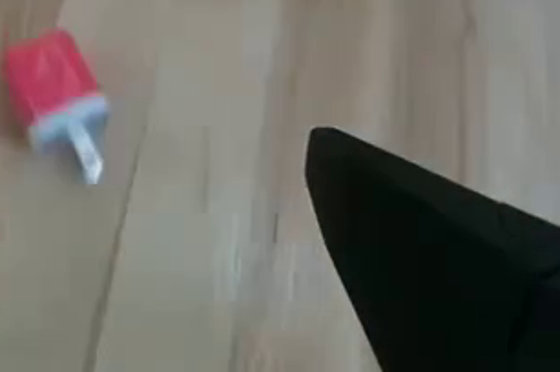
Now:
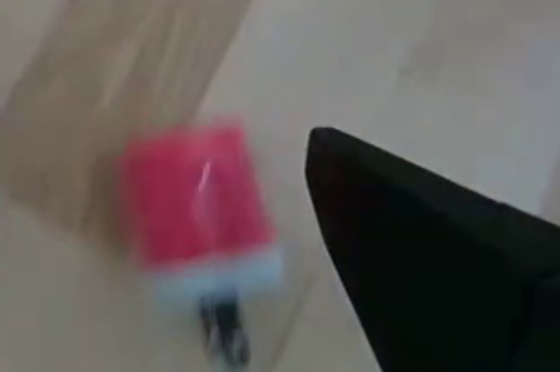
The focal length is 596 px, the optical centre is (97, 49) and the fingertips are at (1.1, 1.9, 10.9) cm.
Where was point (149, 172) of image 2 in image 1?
[16, 72]
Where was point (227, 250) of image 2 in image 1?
[68, 102]
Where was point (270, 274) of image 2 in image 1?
[100, 109]
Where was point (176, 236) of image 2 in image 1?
[37, 102]
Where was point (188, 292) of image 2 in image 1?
[51, 133]
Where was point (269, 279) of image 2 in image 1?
[100, 113]
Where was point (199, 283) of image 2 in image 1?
[56, 126]
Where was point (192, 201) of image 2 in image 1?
[44, 79]
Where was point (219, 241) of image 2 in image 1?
[63, 98]
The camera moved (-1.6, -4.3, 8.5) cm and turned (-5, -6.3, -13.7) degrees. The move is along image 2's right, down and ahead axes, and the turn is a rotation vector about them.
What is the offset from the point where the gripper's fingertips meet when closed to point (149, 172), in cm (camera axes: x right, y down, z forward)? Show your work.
Match in image 1: (16, 72)
Lens distortion: small
With the camera's turn undone = (16, 72) rotated by (5, 6.3, 13.7) degrees = (84, 8)
Disparity in y = 8 - 172 = -164 px
Pixels from centre = 8 - 49 = -41 px
Depth = (focal length · move down - pixels from centre · move ahead) / disparity = (596 · (-4.3) - (-41) · 8.5) / (-164) = (-2562.8 - (-348.5)) / (-164) = -2214.3 / (-164) = 13.5 cm
Right of the camera = (x - centre x) · depth / focal length = (149 - 97) · 13.5 / 596 = 1.2 cm
Down from the camera = (y - centre y) · depth / focal length = (172 - 49) · 13.5 / 596 = 2.8 cm
Offset = (right, down, depth) - fingertips = (1.2, 2.8, 13.5) - (1.1, 1.9, 10.9) = (0.1, 0.9, 2.6) cm
Would the fingertips close on that exact spot? no
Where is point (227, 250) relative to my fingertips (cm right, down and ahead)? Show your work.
Match in image 1: (68, 102)
Lens distortion: small
With the camera's turn undone = (68, 102) rotated by (5, 6.3, 13.7) degrees = (127, 50)
Disparity in y = 50 - 250 = -200 px
Pixels from centre = 50 - 49 = 1 px
Depth = (focal length · move down - pixels from centre · move ahead) / disparity = (596 · (-4.3) - 1 · 8.5) / (-200) = (-2562.8 - 8.5) / (-200) = -2571.3 / (-200) = 12.9 cm
Right of the camera = (x - centre x) · depth / focal length = (227 - 97) · 12.9 / 596 = 2.8 cm
Down from the camera = (y - centre y) · depth / focal length = (250 - 49) · 12.9 / 596 = 4.4 cm
Offset = (right, down, depth) - fingertips = (2.8, 4.4, 12.9) - (1.1, 1.9, 10.9) = (1.7, 2.5, 2.0) cm
Would the fingertips close on that exact spot? no
